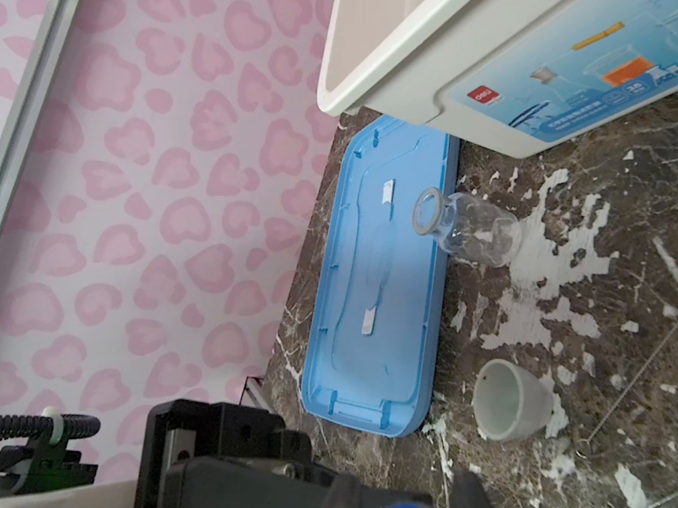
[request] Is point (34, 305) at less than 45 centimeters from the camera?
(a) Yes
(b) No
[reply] b
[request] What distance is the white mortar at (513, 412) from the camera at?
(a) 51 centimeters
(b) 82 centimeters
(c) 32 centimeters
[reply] c
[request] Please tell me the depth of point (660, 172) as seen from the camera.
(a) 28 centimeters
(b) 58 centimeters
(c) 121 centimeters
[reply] a
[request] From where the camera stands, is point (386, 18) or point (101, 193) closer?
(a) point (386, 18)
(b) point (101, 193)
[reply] a
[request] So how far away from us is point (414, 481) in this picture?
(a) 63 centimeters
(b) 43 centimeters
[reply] b
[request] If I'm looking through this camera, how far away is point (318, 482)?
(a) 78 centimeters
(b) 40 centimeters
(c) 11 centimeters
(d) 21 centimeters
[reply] d
